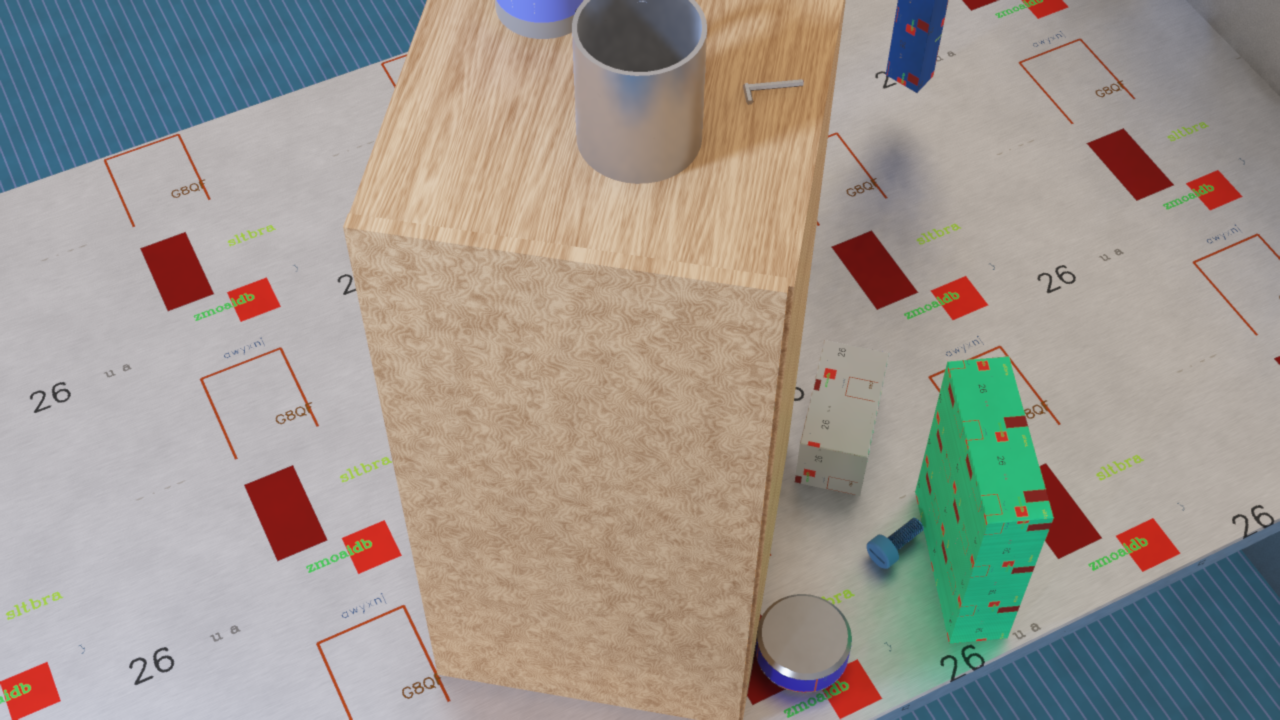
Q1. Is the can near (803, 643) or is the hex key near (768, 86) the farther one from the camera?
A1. The can.

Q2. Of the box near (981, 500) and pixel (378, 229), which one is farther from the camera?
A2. The box near (981, 500).

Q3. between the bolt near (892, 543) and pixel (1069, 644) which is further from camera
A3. Pixel (1069, 644).

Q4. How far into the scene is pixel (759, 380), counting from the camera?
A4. 3.7 ft.

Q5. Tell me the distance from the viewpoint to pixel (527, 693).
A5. 5.2 ft.

